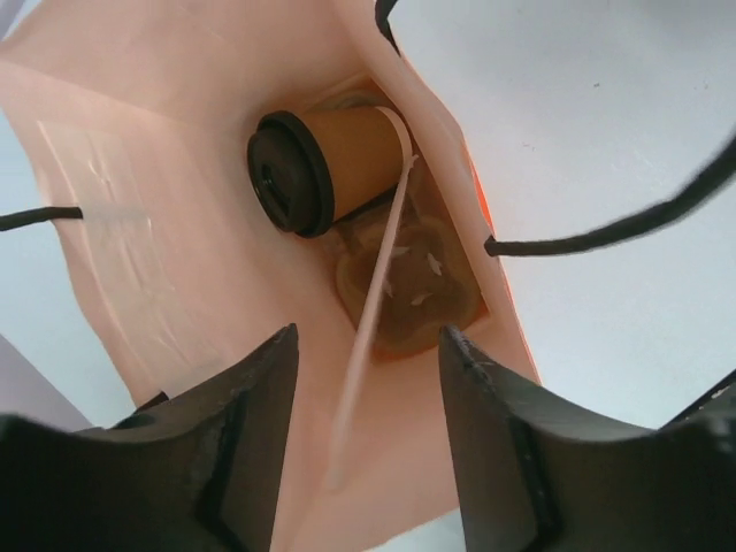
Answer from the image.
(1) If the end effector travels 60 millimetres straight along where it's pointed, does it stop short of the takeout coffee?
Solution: Yes
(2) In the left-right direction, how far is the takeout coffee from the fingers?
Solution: 31 millimetres to the left
